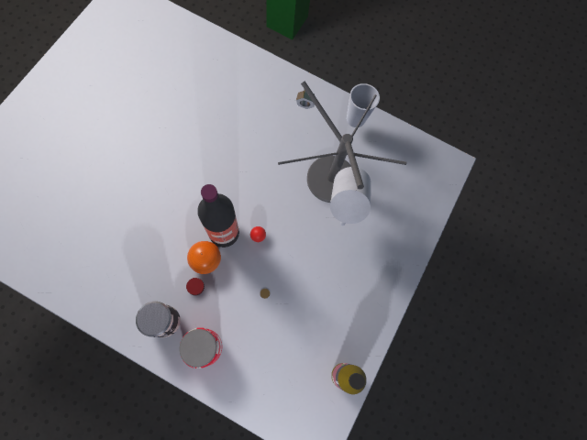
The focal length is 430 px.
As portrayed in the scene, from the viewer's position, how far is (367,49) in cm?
211.1

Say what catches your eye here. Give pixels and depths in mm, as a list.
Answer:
- cup (362,101): 1092 mm
- ball (258,234): 1043 mm
- can (158,320): 905 mm
- bottle (348,378): 871 mm

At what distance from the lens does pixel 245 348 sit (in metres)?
1.005

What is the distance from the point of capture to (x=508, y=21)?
2.213 m

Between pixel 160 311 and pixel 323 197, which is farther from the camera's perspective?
pixel 323 197

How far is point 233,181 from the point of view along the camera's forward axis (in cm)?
111.8

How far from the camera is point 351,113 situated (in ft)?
3.480

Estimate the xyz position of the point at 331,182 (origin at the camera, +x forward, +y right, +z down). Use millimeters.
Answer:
(1120, 99, -97)

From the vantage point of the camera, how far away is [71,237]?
1052mm

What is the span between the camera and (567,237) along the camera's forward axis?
1900 mm

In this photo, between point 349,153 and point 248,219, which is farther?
point 248,219

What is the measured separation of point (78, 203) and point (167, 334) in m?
0.415

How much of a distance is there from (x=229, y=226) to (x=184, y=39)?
0.635 metres

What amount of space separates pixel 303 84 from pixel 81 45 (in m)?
0.716

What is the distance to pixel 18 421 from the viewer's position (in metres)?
1.567

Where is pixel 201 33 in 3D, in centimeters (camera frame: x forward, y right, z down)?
(123.9, -26.6, -53.8)

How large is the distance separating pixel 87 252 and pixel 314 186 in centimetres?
58.3

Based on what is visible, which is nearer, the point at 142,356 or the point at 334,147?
the point at 142,356
